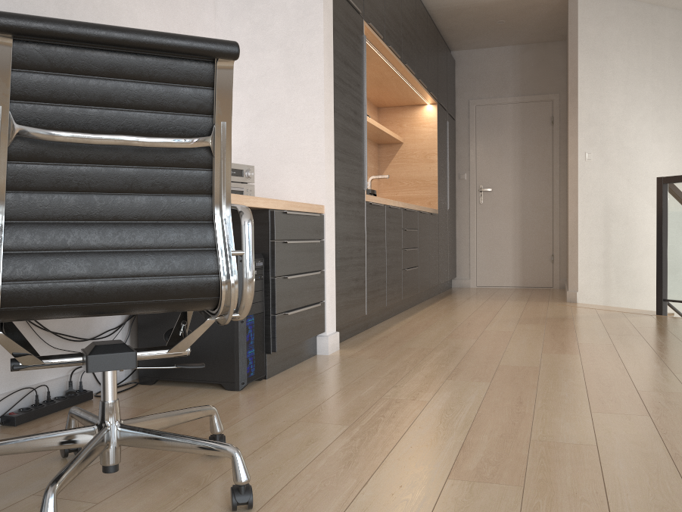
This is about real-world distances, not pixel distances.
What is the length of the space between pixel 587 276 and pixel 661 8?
2.63 m

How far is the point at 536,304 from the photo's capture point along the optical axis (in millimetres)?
5767

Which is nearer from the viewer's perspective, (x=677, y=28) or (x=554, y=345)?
(x=554, y=345)

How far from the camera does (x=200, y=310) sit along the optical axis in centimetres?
153

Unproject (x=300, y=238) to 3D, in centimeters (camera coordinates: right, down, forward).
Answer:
(-19, -8, 304)

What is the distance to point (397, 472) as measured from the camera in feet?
5.51

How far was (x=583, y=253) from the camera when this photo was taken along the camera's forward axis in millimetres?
5839

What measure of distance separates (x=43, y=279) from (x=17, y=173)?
0.21 meters

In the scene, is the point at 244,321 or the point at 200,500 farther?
the point at 244,321

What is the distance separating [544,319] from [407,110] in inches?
109

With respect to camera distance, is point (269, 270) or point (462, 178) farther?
point (462, 178)

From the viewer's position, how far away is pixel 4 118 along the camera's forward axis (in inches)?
48.9

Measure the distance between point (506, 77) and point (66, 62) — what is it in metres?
6.85

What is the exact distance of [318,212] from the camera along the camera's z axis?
3.27 m

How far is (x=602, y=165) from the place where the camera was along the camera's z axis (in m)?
5.93

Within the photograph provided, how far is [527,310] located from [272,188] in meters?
2.72

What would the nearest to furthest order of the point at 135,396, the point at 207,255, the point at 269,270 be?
the point at 207,255 < the point at 135,396 < the point at 269,270

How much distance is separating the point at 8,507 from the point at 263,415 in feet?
2.92

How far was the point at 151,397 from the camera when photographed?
8.20 ft

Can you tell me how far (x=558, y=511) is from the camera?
143 cm

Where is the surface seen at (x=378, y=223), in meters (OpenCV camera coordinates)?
(0.25, -0.21, 4.37)

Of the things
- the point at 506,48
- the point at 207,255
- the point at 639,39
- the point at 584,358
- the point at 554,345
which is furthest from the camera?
the point at 506,48

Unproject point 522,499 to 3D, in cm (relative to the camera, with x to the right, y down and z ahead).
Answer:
(41, 54, 150)
